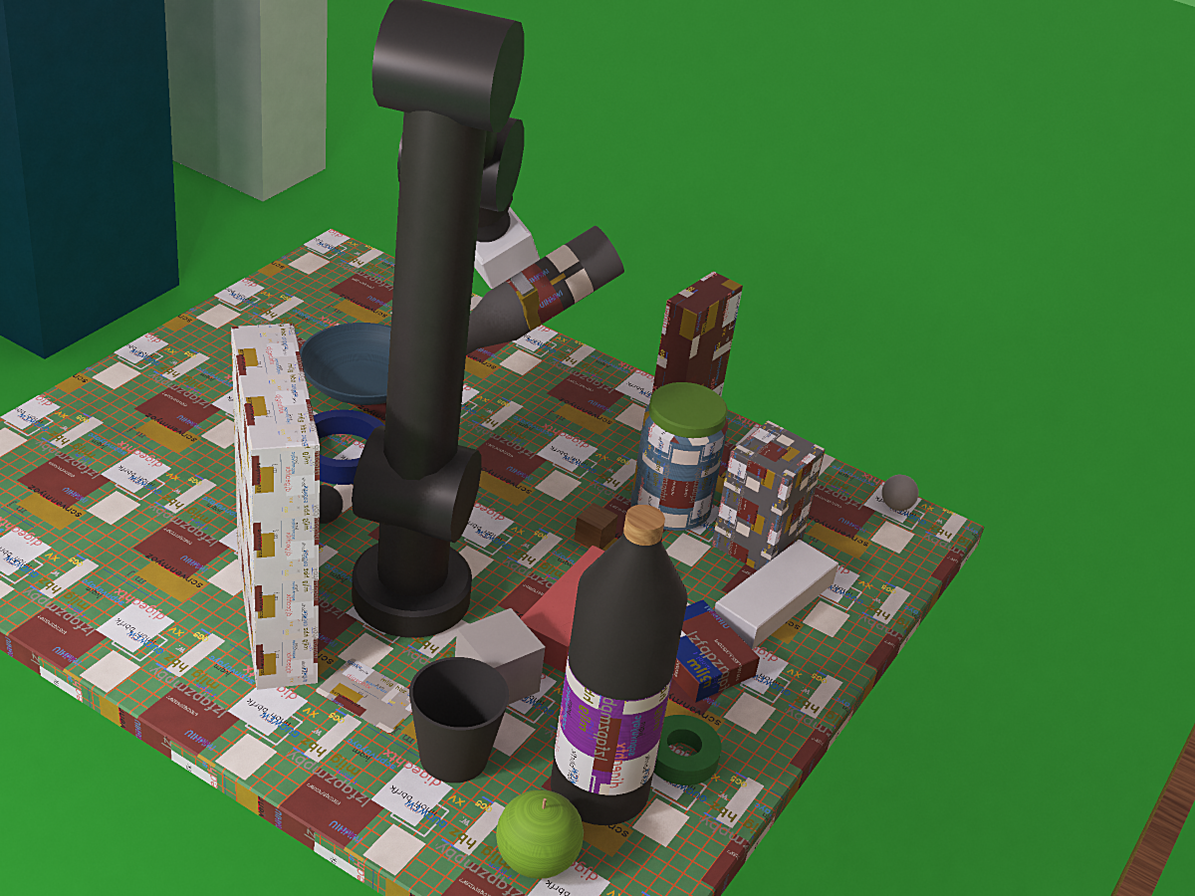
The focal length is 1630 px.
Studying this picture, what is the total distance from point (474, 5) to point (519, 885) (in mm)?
3917

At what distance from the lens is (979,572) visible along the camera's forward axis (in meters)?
3.045

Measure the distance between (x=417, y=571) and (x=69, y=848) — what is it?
1.096 m

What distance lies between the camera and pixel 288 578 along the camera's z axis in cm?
140.6

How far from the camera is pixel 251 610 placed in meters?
1.467

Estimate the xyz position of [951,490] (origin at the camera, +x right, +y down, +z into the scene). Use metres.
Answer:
(0.703, 0.084, 3.237)

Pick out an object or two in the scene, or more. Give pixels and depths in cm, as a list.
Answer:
- ball [899, 492]: 176.6 cm
- jar [680, 453]: 165.2 cm

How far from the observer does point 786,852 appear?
247.2cm

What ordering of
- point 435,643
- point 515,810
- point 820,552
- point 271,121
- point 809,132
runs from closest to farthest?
point 515,810, point 435,643, point 820,552, point 271,121, point 809,132

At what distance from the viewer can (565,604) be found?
1563mm

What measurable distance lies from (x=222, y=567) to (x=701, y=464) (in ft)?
1.606

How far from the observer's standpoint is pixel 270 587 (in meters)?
1.407

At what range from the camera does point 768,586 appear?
1.623 meters

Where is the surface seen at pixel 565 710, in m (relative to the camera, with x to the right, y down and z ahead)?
(-0.027, 0.218, 1.356)

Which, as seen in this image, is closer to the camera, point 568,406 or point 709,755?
point 709,755

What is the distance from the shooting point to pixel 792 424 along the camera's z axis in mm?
3353

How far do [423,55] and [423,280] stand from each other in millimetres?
196

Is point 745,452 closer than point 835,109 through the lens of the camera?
Yes
